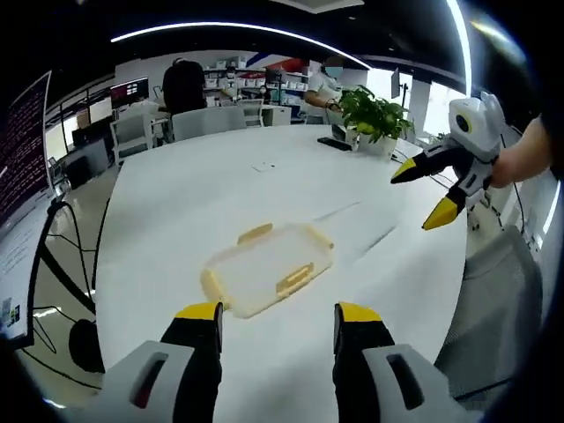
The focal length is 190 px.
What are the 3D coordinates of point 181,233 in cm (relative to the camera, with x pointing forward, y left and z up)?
(30.3, 17.5, -2.8)

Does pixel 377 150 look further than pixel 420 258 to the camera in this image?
Yes

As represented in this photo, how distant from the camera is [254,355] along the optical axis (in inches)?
6.39

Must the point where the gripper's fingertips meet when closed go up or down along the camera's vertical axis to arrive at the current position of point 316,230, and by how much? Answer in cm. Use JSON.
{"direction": "up", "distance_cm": 2.9}

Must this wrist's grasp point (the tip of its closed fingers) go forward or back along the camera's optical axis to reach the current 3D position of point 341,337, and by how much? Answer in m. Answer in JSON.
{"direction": "back", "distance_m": 0.053}

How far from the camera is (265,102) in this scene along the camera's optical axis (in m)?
3.890

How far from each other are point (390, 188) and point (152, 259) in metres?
0.641

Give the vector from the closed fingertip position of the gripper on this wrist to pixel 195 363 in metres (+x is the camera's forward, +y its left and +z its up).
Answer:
(-0.076, 0.029, -0.003)

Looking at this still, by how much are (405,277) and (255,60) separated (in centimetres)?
627.2

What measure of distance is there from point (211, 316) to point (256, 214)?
11.04 inches

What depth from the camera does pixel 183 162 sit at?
22.63 inches

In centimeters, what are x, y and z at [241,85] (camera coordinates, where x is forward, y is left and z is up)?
(415.0, 103.6, 371.0)

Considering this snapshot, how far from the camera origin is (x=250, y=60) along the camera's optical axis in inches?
159.05

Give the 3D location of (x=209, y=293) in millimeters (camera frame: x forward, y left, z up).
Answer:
(221, 92, -98)

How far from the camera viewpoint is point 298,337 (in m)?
0.182

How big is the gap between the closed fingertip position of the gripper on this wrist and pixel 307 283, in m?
0.131

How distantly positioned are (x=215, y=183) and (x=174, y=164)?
25.7 cm

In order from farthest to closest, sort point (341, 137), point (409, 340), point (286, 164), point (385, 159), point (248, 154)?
point (341, 137), point (385, 159), point (248, 154), point (286, 164), point (409, 340)

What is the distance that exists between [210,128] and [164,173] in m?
0.595

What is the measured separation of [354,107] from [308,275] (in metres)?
0.817

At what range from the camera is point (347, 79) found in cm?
481.5

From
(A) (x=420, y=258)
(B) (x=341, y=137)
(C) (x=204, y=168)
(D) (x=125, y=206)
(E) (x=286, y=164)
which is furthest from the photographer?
(B) (x=341, y=137)

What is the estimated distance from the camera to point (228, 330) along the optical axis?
0.605 feet

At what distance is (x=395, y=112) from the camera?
61.7cm

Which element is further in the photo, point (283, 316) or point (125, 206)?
point (125, 206)

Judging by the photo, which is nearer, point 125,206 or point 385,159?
point 125,206

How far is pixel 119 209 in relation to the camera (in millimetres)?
348
